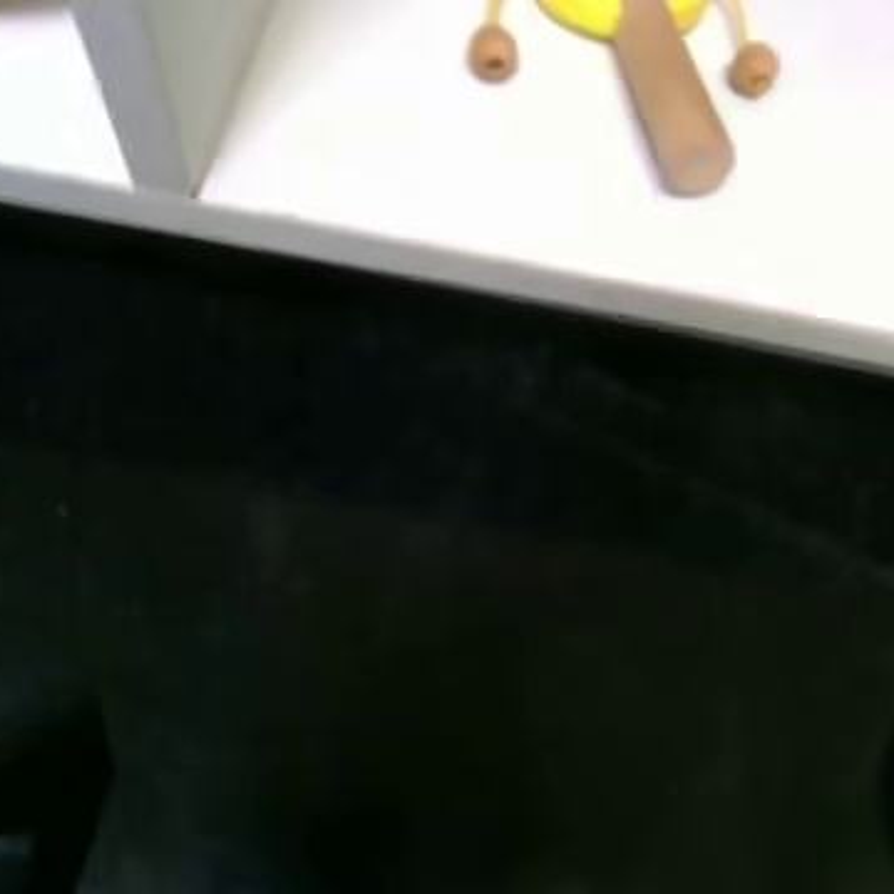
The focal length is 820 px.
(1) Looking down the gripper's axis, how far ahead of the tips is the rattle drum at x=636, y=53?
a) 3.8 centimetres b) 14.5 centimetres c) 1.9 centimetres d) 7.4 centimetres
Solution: b
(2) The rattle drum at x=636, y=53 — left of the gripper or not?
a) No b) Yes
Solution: a
